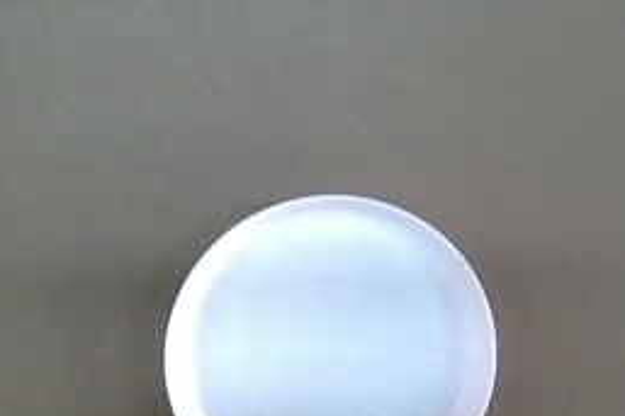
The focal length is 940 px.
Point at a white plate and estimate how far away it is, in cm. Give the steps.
Pixel: (331, 334)
Endpoints: (166, 356), (494, 356)
Apparent size = 494 - 166 = 328 px
Actual size ≈ 18.4 cm
Depth = focal length × actual size / apparent size = 940 × 18.4 / 328 = 52.7 cm
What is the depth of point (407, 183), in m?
0.526
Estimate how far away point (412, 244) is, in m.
0.524
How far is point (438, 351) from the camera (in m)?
0.541
